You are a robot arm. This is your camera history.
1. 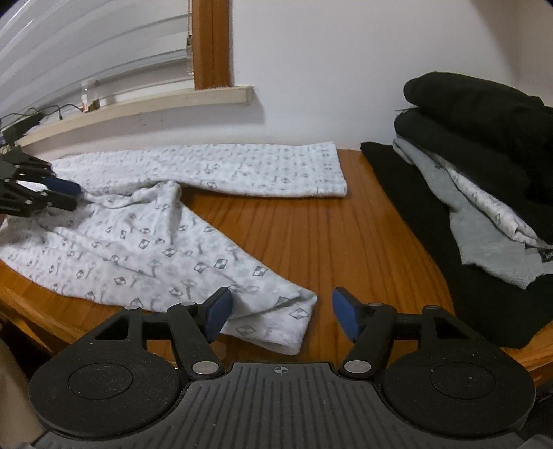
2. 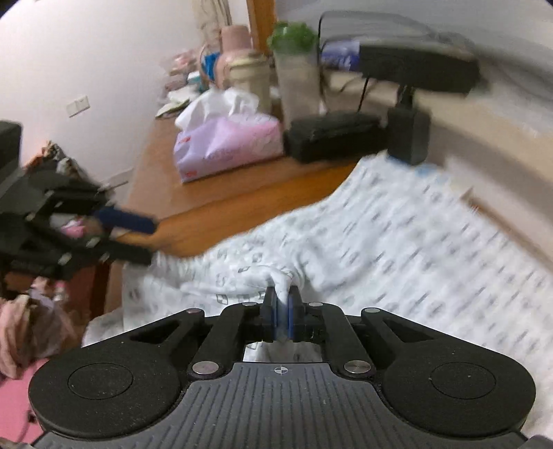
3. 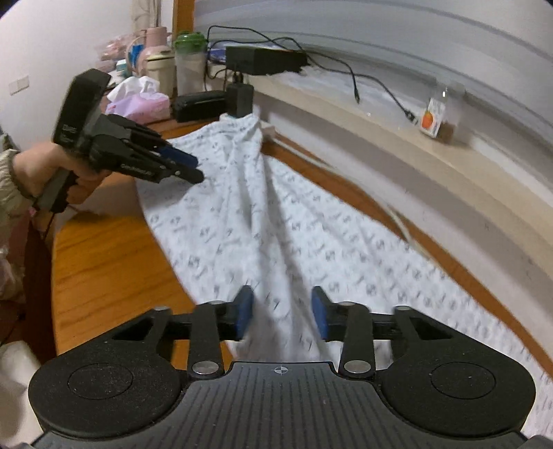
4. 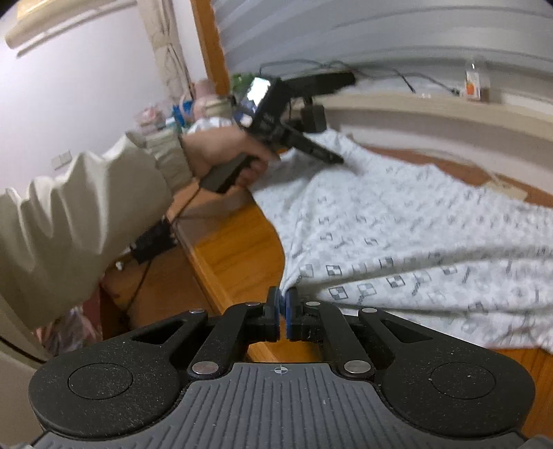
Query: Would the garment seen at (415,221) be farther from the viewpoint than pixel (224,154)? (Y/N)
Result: N
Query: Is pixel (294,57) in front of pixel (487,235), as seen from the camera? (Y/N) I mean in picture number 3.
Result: N
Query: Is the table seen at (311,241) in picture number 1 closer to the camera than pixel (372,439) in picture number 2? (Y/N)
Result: N
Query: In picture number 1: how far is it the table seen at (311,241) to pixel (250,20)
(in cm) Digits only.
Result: 39.5
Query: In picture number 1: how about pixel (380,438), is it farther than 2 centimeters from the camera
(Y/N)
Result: Y
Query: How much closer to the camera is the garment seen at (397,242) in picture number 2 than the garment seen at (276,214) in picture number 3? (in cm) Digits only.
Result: 9.0
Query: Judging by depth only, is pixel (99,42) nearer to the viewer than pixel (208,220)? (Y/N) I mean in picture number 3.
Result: N
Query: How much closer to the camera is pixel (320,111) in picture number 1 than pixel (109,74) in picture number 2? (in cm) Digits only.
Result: 69.3
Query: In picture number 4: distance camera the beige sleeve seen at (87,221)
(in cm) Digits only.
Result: 24.8
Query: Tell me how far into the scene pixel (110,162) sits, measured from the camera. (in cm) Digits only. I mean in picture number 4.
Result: 25.4
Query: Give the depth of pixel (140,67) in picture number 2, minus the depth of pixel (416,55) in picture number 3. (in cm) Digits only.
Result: 90.5
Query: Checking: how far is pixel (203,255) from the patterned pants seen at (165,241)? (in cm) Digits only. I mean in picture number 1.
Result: 4.6
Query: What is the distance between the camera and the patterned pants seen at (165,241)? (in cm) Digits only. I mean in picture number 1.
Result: 22.8
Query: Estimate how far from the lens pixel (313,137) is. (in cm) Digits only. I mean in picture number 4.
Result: 55.4
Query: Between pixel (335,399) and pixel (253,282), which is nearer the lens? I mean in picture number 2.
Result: pixel (335,399)
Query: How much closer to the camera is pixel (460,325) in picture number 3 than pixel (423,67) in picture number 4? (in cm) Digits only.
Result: 18.5
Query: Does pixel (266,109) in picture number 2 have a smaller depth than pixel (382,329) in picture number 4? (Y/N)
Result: N
